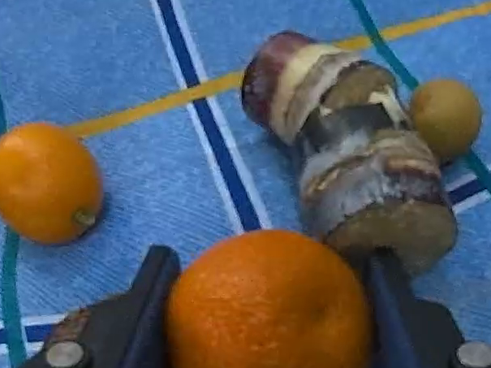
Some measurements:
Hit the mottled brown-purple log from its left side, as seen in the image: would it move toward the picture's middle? No
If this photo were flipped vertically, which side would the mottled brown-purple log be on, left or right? Right
